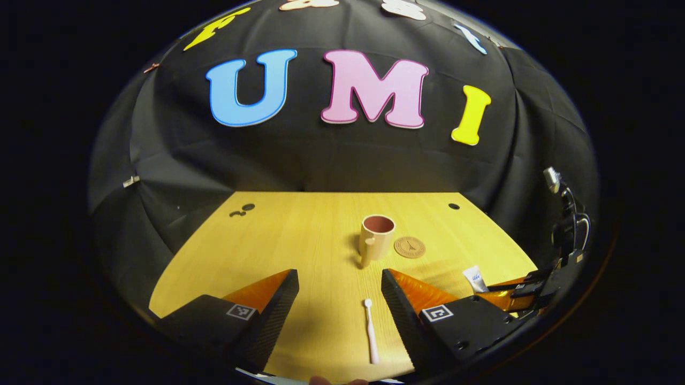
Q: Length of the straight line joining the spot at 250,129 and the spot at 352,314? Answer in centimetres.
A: Around 64.5 cm, point to point.
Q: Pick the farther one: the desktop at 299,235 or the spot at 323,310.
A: The farther one is the desktop at 299,235.
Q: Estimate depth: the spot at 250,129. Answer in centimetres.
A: Looks like 48.1 cm.
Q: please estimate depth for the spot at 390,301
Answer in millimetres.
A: Its depth is about 108 mm.
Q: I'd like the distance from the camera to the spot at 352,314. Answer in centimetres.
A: Its depth is about 23.8 cm.
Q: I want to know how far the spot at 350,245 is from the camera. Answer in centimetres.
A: The spot at 350,245 sits about 41.6 cm away.
